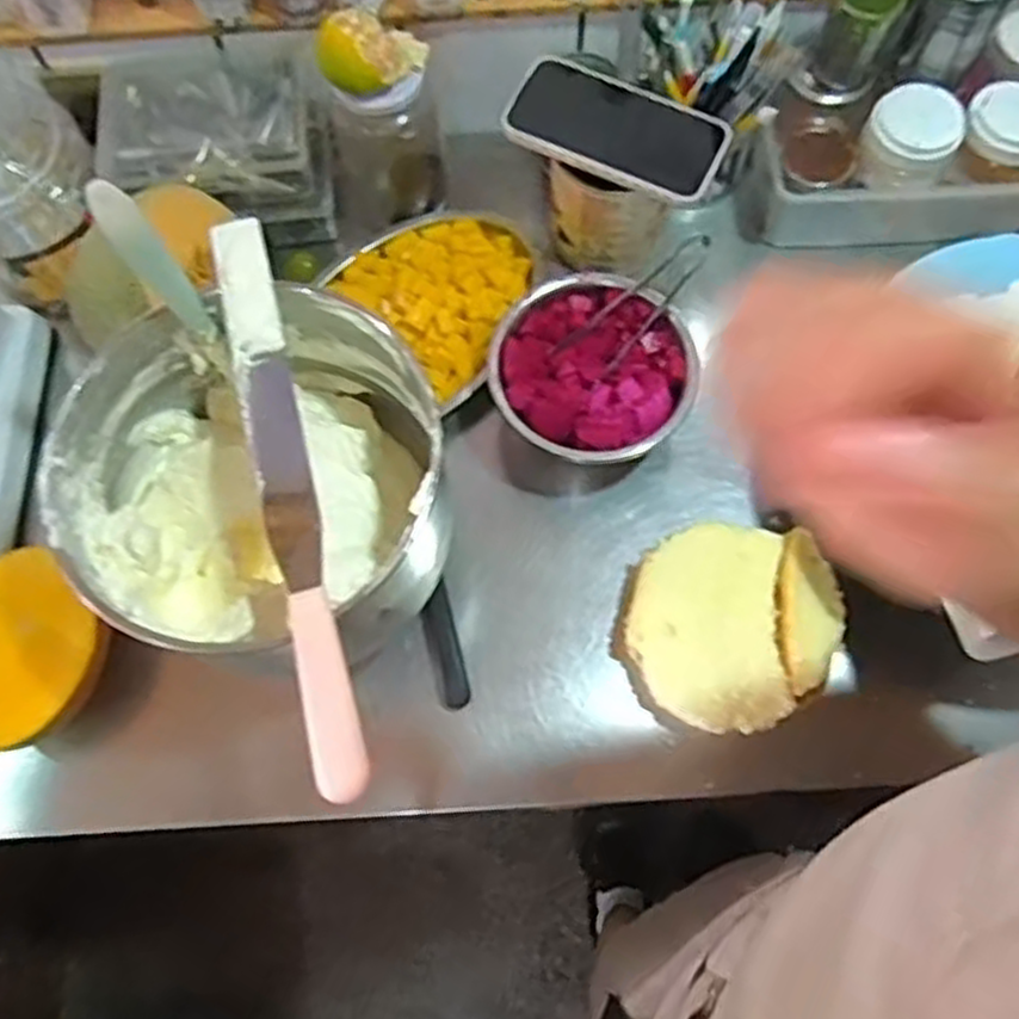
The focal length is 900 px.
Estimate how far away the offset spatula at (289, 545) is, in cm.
50.5
